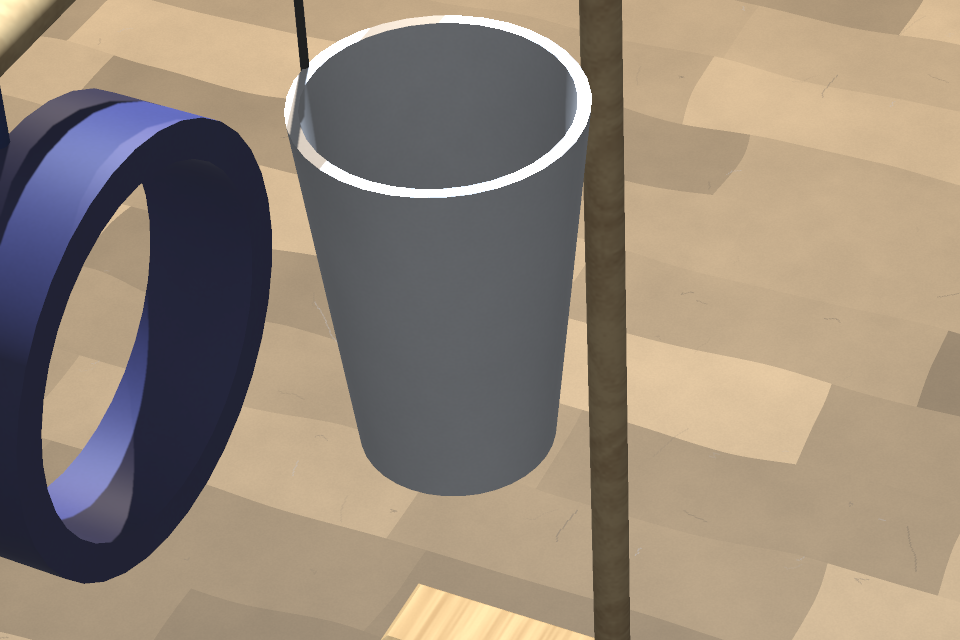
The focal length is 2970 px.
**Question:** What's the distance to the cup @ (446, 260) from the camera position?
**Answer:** 63.0 centimetres

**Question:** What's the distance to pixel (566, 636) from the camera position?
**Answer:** 100.8 centimetres

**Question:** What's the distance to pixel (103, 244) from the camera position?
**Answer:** 120.0 centimetres

